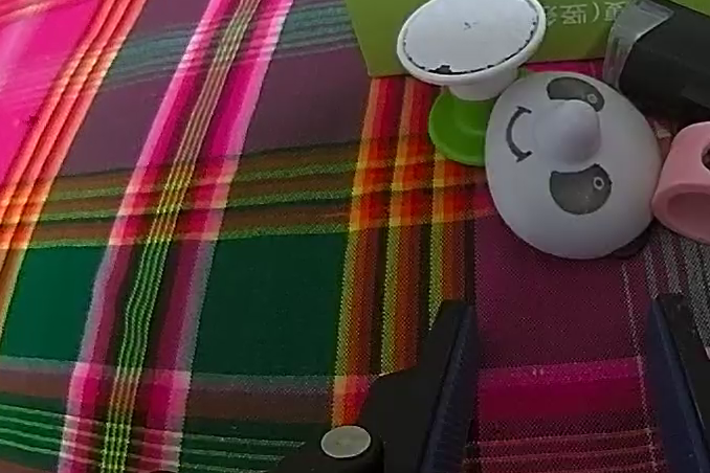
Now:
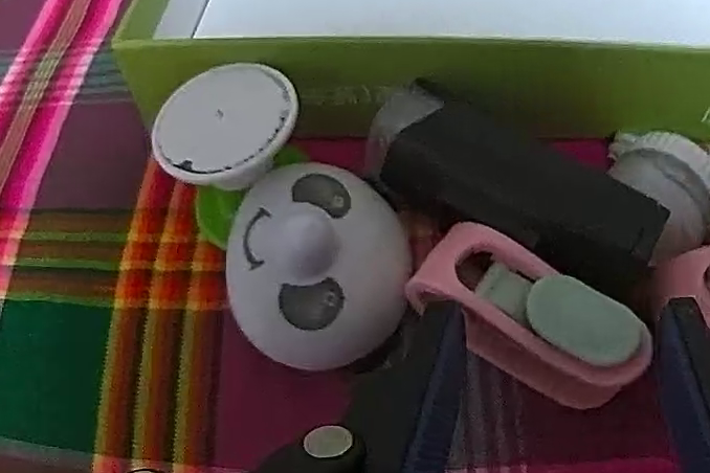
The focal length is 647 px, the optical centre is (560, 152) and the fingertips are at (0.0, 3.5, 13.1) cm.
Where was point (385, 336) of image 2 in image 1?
[642, 228]
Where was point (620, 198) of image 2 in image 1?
out of view
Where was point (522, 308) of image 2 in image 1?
out of view
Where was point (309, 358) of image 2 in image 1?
[577, 246]
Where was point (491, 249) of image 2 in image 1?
out of view
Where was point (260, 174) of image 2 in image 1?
[510, 79]
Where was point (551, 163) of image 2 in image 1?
out of view
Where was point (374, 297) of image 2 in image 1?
[633, 186]
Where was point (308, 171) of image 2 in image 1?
[556, 75]
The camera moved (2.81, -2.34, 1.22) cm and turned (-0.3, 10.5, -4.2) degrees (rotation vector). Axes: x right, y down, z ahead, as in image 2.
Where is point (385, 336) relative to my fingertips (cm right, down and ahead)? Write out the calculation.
In image 1: (642, 228)
Lens distortion: too large to triangulate
Estimated depth: about 12.7 cm
Right of the camera: about -3.6 cm
Down from the camera: about 3.8 cm
From the fingertips = (right, down, depth) - fingertips = (-3.6, 3.8, 12.7) - (0.0, 3.5, 13.1) = (-3.6, 0.3, -0.4) cm
Would closing now pinch that exact spot? maybe
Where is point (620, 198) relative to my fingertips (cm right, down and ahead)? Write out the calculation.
In image 1: out of view, so can't triangulate
Estimated depth: about 13.2 cm
Right of the camera = (x - centre x) * depth / focal length = (620 - 560) * 13.2 / 647 = 1.2 cm
Down from the camera = (y - centre y) * depth / focal length = (198 - 152) * 13.2 / 647 = 0.9 cm
From the fingertips = (right, down, depth) - fingertips = (1.2, 0.9, 13.2) - (0.0, 3.5, 13.1) = (1.2, -2.6, 0.1) cm
Would closing now pinch that exact spot? no
